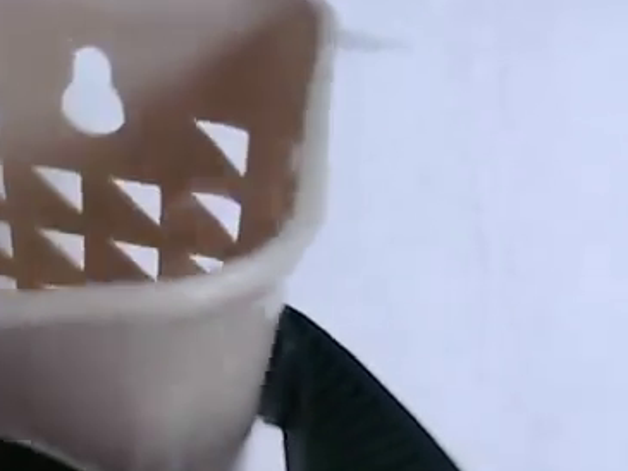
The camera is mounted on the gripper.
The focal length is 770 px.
I want to know how far the point at (x=549, y=270) is from the camera. Use inches. Answer in JSON.
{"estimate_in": 11.4}
I want to know how far the point at (x=527, y=83) is from the camera. Use inches. Answer in JSON.
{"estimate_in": 12.4}
I want to know how far the point at (x=370, y=334) is from the camera. Use inches. Answer in JSON.
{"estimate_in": 10.9}
I want to know how far the point at (x=542, y=380) is from the camera. Use inches. Answer in JSON.
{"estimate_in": 10.9}
I want to know how far the point at (x=415, y=195) is from the camera. Use inches. Answer in JSON.
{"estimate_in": 11.6}
